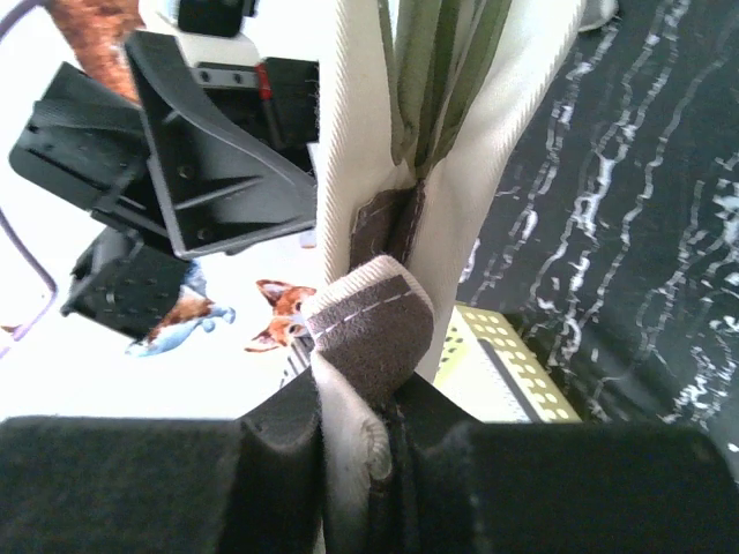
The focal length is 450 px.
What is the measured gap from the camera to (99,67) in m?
0.553

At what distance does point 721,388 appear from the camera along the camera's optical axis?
28.2 centimetres

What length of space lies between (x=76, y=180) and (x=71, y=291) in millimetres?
84

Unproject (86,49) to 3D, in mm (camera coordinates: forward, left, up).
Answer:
(540, 343, 281)

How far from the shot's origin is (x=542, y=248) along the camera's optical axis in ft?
1.342

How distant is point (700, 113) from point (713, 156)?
0.034 meters

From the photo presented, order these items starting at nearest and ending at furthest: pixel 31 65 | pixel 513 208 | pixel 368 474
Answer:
1. pixel 368 474
2. pixel 513 208
3. pixel 31 65

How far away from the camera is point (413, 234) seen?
12.2cm

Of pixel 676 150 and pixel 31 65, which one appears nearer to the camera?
pixel 676 150

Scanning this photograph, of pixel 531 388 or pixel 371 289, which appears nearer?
pixel 371 289

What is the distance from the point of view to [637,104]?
347 millimetres

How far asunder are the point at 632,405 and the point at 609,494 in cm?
35.3

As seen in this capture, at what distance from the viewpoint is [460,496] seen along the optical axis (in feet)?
0.101

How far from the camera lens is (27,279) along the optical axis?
61.2cm

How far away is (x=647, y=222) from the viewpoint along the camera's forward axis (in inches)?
13.05

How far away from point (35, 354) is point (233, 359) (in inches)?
19.96

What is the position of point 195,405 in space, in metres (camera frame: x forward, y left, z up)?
(0.822, 0.318, -0.226)

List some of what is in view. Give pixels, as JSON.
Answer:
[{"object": "work glove", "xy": [351, 174]}]
